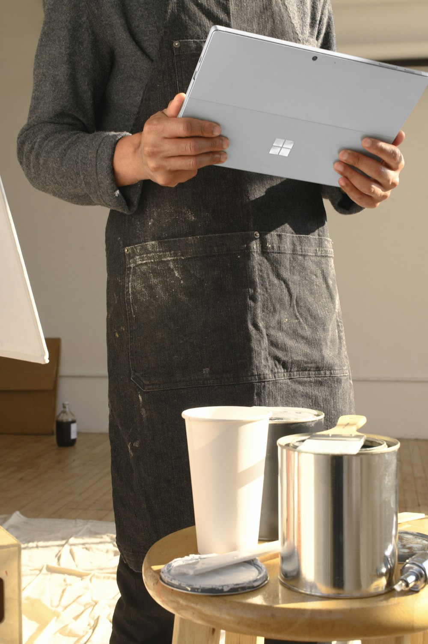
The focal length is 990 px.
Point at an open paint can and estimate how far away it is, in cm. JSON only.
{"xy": [338, 518], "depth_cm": 85.4}
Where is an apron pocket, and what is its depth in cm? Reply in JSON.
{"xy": [233, 310], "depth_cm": 132.5}
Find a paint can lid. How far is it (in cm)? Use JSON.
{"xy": [215, 577], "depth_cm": 88.5}
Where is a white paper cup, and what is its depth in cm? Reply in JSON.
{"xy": [227, 474], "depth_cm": 93.3}
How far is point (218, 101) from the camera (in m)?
1.192
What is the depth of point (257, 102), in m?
1.207
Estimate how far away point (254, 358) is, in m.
1.313
